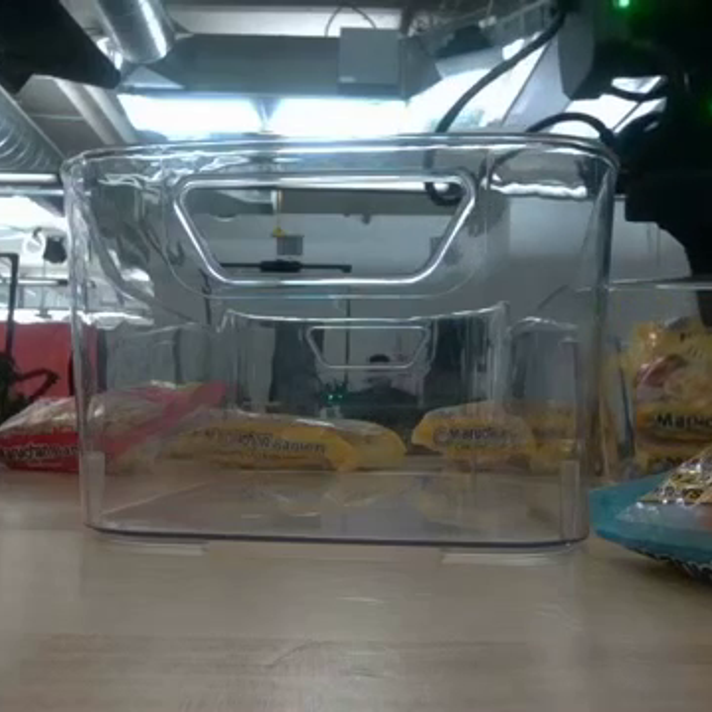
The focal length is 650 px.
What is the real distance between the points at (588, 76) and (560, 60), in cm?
3.5
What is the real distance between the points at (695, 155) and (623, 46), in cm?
8.5
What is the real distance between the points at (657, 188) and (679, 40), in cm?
8.9
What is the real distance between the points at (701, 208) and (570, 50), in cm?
12.8
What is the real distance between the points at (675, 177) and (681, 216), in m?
0.022
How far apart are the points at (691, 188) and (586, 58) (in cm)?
9.7
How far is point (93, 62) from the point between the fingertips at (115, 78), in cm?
1.7
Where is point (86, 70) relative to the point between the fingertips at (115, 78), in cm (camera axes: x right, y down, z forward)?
-1.5, 0.0, -1.3
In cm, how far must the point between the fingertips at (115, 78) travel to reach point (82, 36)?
3.1
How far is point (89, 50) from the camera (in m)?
0.432
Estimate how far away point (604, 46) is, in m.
0.365
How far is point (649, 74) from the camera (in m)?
0.385
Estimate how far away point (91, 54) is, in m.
0.433
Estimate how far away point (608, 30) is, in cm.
36.0
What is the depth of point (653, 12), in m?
0.358
